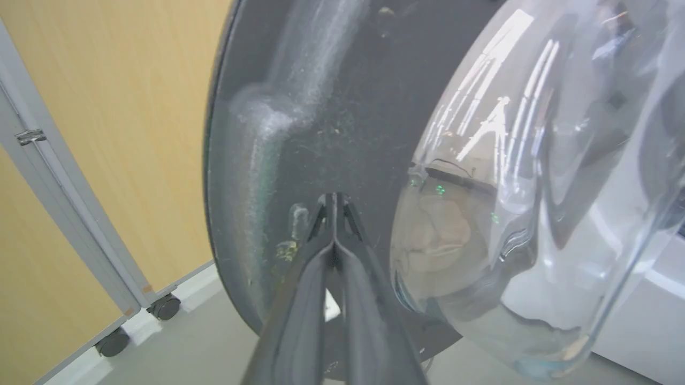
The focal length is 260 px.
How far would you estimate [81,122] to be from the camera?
1.687 feet

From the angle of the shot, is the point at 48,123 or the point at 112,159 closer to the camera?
the point at 48,123

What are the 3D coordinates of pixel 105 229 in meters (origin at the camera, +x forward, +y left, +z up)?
(0.615, 0.567, -0.104)

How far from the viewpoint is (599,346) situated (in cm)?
48.1

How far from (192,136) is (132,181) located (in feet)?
0.575

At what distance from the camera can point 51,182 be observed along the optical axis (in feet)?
1.690

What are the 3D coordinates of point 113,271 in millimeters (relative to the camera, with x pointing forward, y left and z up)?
(655, 585, -219)

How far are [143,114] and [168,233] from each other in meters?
0.327

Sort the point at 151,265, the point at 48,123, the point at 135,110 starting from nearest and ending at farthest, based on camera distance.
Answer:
1. the point at 48,123
2. the point at 135,110
3. the point at 151,265

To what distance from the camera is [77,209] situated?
566mm

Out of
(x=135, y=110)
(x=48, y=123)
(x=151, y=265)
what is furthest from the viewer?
(x=151, y=265)

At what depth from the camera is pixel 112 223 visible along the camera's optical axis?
2.026 ft

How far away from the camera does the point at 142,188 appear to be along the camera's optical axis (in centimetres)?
63.8

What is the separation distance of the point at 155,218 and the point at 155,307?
273 mm

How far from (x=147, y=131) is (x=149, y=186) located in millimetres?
140

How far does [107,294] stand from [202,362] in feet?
1.062

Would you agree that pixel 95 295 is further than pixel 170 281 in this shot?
No

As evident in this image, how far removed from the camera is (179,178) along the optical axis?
2.272ft

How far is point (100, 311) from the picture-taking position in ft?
2.144

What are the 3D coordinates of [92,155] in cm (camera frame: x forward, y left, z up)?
(54.8, 53.6, 6.7)

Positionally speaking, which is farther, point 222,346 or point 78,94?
point 222,346

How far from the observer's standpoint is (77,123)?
51.0cm

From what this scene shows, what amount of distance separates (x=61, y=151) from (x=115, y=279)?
1.145 ft
